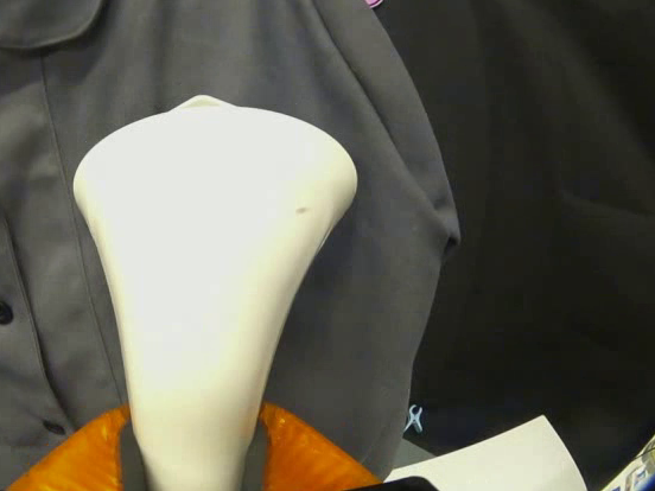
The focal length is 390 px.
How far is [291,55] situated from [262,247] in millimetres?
110

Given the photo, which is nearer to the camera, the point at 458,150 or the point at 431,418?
the point at 458,150

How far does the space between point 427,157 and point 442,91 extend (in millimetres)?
844

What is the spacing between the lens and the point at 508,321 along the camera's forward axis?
1095 millimetres

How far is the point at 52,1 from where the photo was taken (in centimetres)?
10.4

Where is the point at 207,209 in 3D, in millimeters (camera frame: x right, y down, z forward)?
(-33, -12, 103)

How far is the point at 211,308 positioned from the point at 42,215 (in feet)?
0.361

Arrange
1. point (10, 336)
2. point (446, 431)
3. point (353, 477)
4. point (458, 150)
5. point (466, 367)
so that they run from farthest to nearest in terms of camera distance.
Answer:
1. point (446, 431)
2. point (466, 367)
3. point (458, 150)
4. point (10, 336)
5. point (353, 477)

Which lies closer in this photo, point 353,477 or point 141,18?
point 353,477

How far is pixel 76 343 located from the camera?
163mm

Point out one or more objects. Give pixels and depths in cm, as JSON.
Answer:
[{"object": "button", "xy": [0, 310], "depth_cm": 14.2}]

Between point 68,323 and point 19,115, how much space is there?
121mm

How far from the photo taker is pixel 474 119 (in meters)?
0.929

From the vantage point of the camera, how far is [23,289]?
0.145 metres

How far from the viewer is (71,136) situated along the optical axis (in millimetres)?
135

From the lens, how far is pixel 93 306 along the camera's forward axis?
16.2cm

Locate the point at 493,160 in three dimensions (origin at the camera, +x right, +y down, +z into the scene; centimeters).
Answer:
(47.4, -25.1, 97.9)

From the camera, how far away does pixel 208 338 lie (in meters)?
0.098
